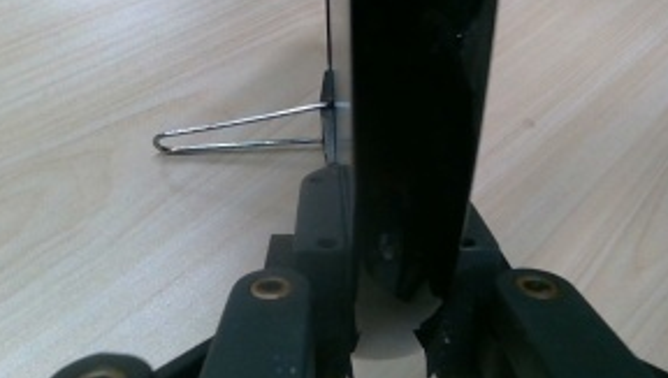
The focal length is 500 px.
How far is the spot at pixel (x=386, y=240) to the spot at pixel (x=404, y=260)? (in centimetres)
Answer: 0.5 cm
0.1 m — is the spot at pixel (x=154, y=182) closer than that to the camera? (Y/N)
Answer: N
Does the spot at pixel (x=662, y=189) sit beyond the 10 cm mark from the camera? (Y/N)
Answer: Y
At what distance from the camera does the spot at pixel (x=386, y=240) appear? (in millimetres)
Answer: 67 mm
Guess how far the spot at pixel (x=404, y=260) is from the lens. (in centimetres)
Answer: 6.9 cm
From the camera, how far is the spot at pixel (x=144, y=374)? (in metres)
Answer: 0.060 m
